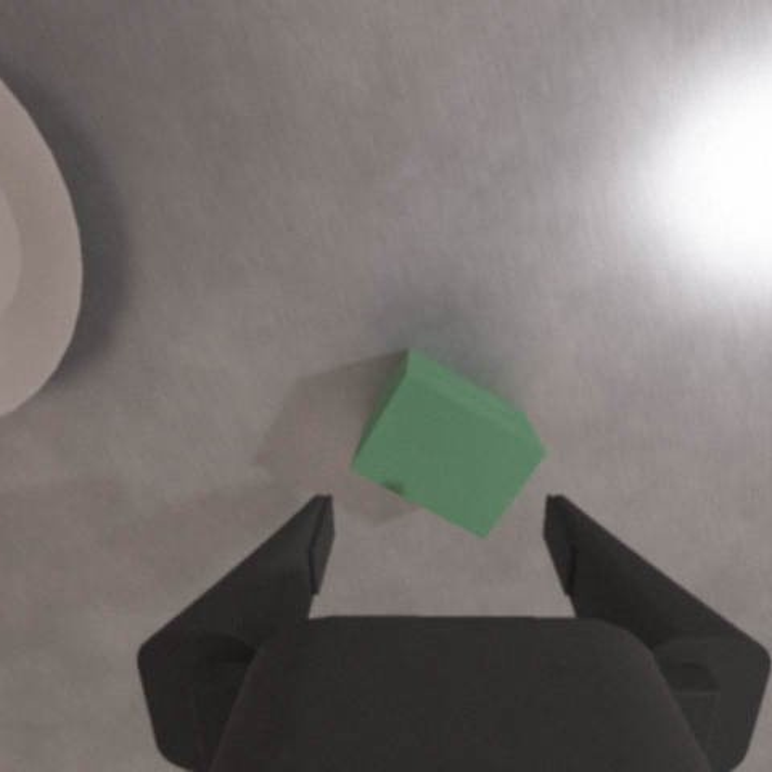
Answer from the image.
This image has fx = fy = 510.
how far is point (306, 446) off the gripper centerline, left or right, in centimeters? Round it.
left 6 cm
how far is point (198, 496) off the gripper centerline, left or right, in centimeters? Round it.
left 12 cm
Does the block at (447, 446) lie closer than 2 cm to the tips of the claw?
no
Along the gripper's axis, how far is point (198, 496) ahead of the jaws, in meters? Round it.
0.09 m
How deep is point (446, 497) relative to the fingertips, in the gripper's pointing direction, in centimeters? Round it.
4 cm
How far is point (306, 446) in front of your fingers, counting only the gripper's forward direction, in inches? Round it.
3 in
